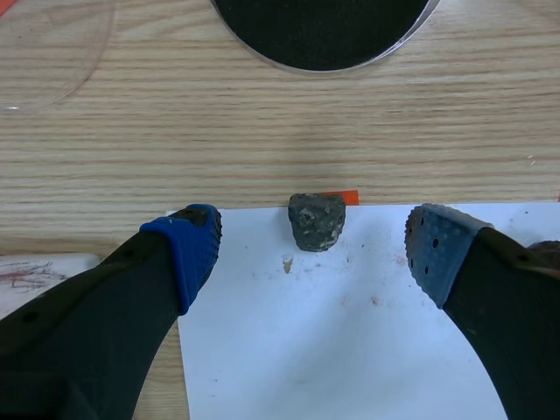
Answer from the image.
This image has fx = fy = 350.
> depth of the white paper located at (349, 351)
From the viewpoint of this photo, the white paper located at (349, 351) is 15.9cm away.
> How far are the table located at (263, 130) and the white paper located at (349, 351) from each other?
The distance from the table located at (263, 130) to the white paper located at (349, 351) is 10.6cm.
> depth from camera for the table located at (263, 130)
The table located at (263, 130) appears at a camera distance of 13.6cm.
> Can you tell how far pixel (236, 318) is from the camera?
The distance from the camera to pixel (236, 318) is 15.6cm.
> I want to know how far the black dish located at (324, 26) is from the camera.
In camera coordinates, the black dish located at (324, 26) has a depth of 12.2cm.
